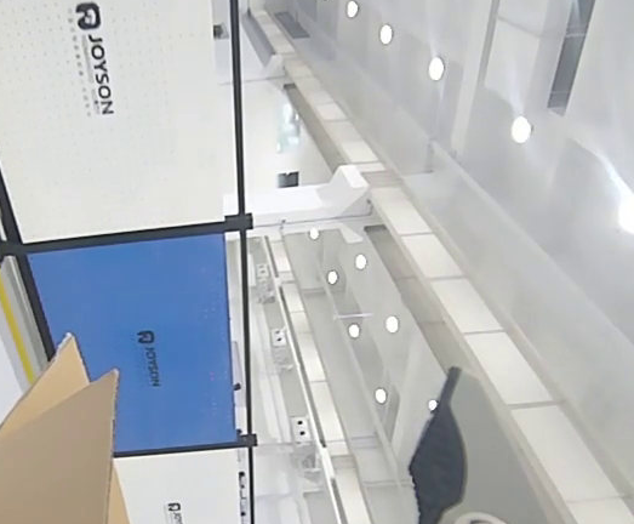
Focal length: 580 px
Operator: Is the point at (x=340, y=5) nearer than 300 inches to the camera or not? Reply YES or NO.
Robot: NO
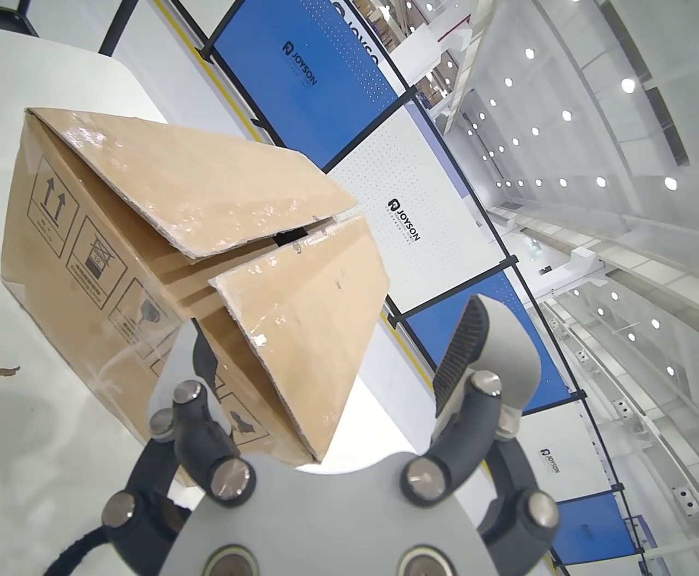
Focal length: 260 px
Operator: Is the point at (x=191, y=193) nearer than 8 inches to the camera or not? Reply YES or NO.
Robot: YES
